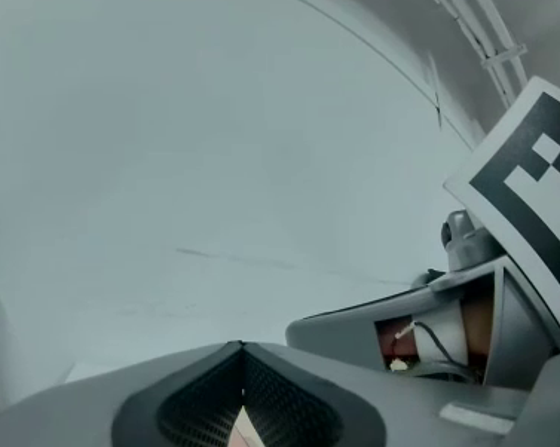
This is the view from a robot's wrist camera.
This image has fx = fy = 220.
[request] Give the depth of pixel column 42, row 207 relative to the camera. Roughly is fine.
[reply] Estimated at 0.33 metres.
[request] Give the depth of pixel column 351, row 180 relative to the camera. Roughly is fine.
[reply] Estimated at 0.78 metres.
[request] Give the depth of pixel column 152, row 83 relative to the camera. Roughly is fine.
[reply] Estimated at 0.47 metres.
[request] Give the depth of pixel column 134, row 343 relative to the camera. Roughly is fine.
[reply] Estimated at 0.41 metres.
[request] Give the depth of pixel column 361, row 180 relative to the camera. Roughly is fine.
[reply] Estimated at 0.81 metres.
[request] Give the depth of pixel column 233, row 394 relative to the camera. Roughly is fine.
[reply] Estimated at 0.09 metres.
